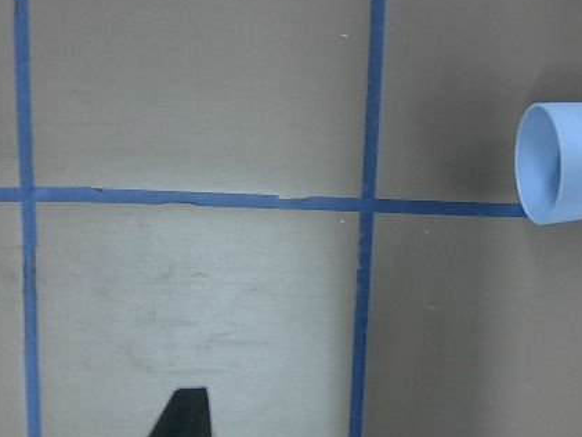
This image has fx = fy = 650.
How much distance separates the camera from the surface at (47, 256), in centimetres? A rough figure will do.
Somewhere near 48 cm.
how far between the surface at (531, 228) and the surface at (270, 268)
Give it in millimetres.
It's about 190 mm.
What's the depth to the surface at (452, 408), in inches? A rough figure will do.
Estimated at 19 in.
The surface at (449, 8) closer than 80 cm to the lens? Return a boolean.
true
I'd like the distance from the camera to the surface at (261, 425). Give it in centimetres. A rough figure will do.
Approximately 48 cm.
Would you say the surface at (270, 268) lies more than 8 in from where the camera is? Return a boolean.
true
